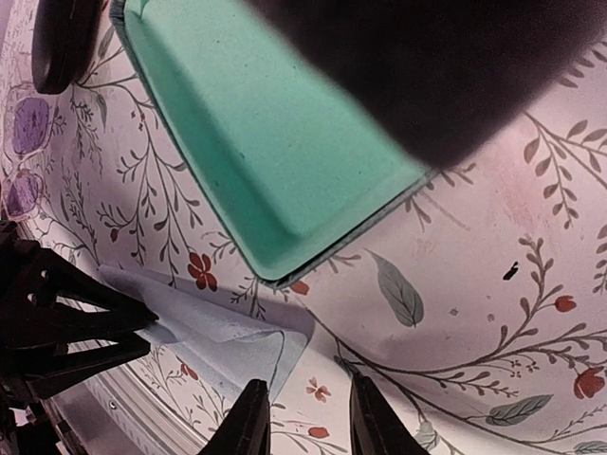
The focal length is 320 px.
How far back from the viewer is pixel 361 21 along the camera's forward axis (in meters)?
0.081

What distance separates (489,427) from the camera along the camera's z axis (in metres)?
0.084

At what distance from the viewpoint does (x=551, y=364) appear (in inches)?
2.85

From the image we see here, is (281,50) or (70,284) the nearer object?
(281,50)

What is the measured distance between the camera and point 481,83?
7.0 centimetres

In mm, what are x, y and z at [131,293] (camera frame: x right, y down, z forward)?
(-102, 40, 169)

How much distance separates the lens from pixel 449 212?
0.083 m

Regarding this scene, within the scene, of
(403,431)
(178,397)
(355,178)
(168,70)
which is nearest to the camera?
(403,431)

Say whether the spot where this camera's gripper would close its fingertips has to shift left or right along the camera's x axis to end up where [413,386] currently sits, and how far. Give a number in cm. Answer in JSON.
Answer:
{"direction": "right", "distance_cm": 3.5}

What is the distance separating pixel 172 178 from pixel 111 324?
8.1 centimetres

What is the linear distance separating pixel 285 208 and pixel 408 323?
5.4cm

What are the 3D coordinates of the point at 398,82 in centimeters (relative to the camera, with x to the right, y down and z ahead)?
(2.6, -3.9, 8.0)

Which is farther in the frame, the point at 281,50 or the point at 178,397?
the point at 178,397

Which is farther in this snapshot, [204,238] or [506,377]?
[204,238]

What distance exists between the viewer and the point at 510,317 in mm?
78

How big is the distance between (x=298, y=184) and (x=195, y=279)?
7.0 centimetres

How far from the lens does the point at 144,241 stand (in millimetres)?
153

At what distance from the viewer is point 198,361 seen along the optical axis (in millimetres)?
149

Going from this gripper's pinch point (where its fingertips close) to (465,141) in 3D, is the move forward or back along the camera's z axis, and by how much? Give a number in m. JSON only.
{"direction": "back", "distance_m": 0.017}

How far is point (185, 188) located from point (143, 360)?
130 millimetres

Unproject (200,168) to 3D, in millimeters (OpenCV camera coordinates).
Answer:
(-34, -19, 101)

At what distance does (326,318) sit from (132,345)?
0.400 ft

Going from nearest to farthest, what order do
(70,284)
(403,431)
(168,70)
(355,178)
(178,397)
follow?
(403,431) < (355,178) < (168,70) < (70,284) < (178,397)

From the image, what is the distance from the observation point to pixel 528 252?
7.3 centimetres

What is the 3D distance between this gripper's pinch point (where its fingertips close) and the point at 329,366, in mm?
19

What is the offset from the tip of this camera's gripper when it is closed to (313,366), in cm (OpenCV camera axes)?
(0.2, 0.1, 2.1)

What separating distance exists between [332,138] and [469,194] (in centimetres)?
4.2
